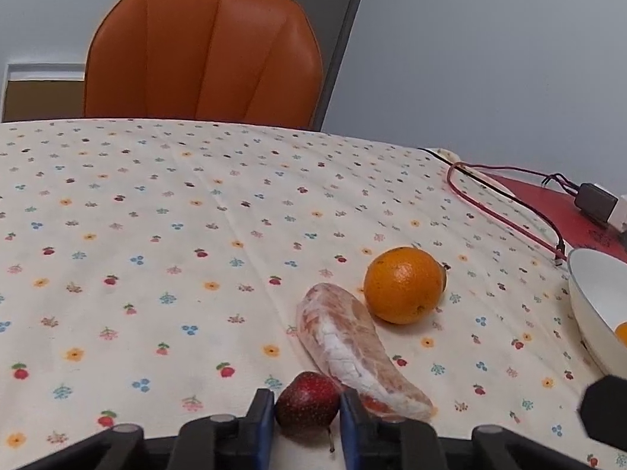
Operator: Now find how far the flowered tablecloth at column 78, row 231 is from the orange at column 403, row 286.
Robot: Straight-line distance, the orange to the flowered tablecloth: 18.8 cm.
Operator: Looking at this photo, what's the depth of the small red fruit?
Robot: The range from the camera to the small red fruit is 14.7 cm.
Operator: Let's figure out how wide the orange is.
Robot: For the orange, the width is 4.3 cm.
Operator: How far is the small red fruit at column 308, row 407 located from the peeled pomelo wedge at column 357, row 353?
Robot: Measured point to point, the small red fruit and the peeled pomelo wedge are 4.7 cm apart.
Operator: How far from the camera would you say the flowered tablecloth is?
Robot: The picture puts the flowered tablecloth at a depth of 23.4 cm.
